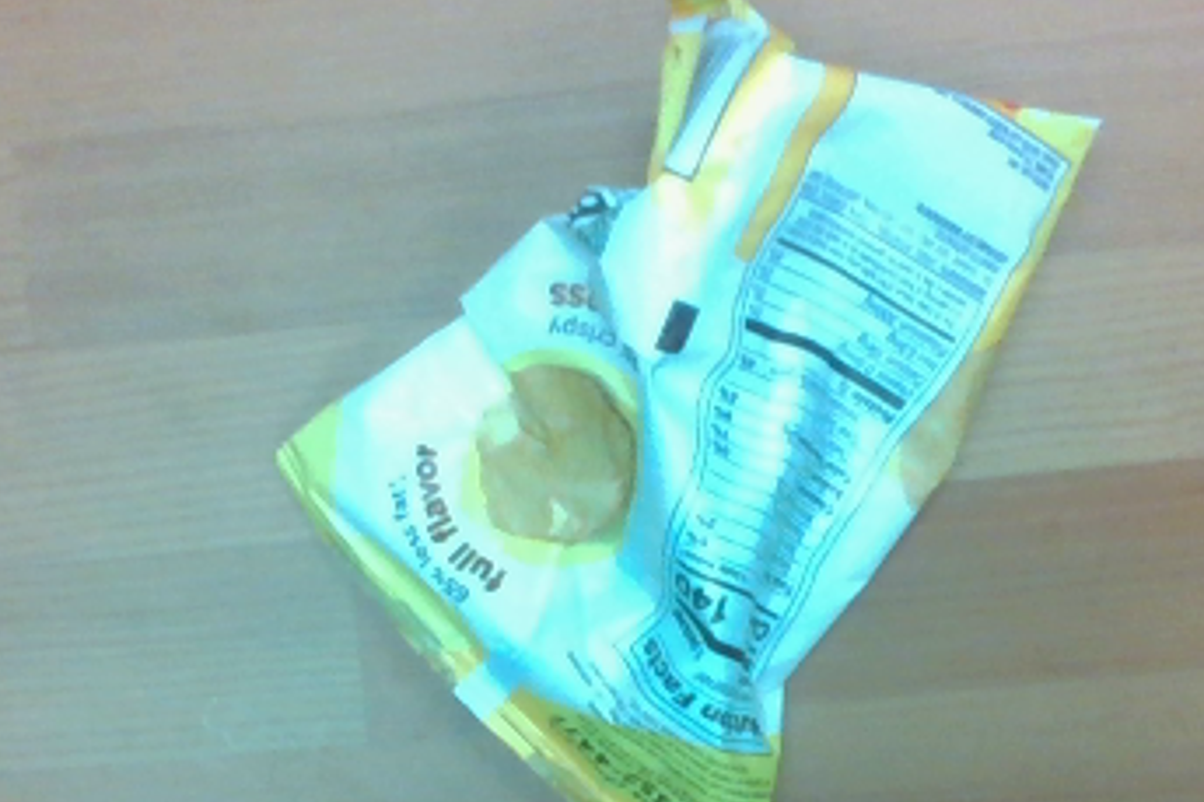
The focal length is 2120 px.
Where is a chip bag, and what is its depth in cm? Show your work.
Position in the image: (712, 471)
Endpoints: (487, 728), (806, 58)
Size in the image = √((806 - 487)² + (728 - 58)²) = 742 px
True size ≈ 13.6 cm
Depth = focal length · true size / size in the image = 2120 · 13.6 / 742 = 38.9 cm
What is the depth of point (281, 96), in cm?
42.1
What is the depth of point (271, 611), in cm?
42.0
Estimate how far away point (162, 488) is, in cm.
42.1
